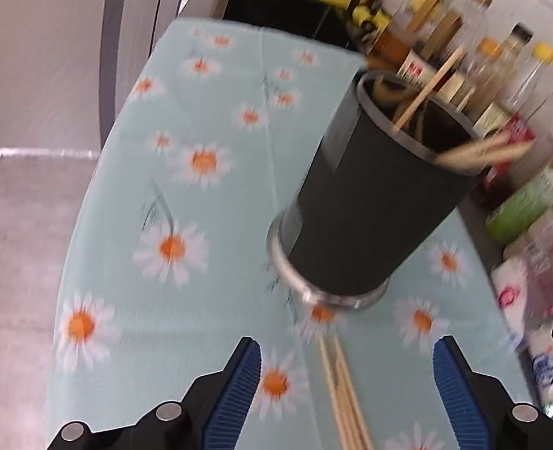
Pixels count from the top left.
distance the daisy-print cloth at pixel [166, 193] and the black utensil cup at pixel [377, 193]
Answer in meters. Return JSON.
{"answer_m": 0.197}
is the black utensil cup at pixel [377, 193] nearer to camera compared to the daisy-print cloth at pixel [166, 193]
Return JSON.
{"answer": true}
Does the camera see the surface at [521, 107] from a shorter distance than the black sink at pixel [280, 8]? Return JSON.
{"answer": true}
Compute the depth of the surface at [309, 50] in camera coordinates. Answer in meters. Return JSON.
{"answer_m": 0.606}
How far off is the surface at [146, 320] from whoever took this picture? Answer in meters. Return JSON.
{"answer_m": 0.239}
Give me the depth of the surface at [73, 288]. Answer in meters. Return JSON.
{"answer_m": 0.237}
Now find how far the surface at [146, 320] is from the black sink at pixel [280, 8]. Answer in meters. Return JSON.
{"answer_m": 0.984}
